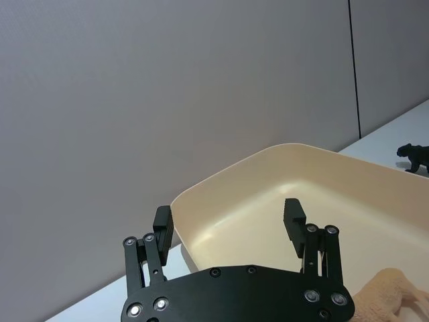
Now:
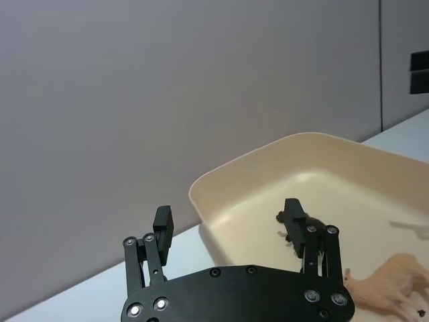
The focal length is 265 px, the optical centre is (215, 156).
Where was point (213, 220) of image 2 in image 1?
[194, 239]
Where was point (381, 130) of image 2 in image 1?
[359, 137]
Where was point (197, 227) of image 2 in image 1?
[179, 246]
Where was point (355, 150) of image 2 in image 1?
[337, 161]
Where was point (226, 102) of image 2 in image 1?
[205, 114]
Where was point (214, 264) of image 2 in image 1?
hidden
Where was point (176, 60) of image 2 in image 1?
[151, 72]
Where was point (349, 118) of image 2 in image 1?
[328, 127]
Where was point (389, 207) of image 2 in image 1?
[373, 218]
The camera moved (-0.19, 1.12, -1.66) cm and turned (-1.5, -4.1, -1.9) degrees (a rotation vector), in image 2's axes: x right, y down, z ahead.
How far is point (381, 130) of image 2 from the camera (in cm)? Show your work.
In image 1: (359, 137)
Lens distortion: small
Without the rotation = (359, 137) rotated by (1.5, 4.1, 1.9) degrees = (386, 134)
Parallax in x = 386 - 381 = 5 px, too small to triangulate
Depth ≈ 56.3 cm
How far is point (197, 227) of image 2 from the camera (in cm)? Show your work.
In image 1: (179, 246)
Lens distortion: small
Without the rotation = (179, 246) rotated by (1.5, 4.1, 1.9) degrees = (196, 237)
Parallax in y = 237 - 227 = 10 px
Pixels from centre = 237 - 156 = 81 px
Depth = (focal length · move down - pixels from centre · move ahead) / parallax = (265 · 1.12 - 81 · (-1.66)) / 10 = (296.8 - (-134.46)) / 10 = 431.26 / 10 = 43.1 cm
